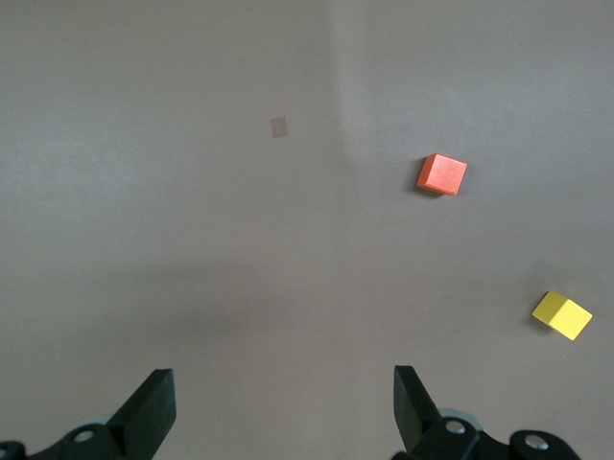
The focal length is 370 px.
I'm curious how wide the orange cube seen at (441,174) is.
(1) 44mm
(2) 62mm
2
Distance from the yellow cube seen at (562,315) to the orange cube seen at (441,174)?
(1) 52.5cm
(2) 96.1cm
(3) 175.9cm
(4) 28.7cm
4
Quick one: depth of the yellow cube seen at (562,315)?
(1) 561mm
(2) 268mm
1
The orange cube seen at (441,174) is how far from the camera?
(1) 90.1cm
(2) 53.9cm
2
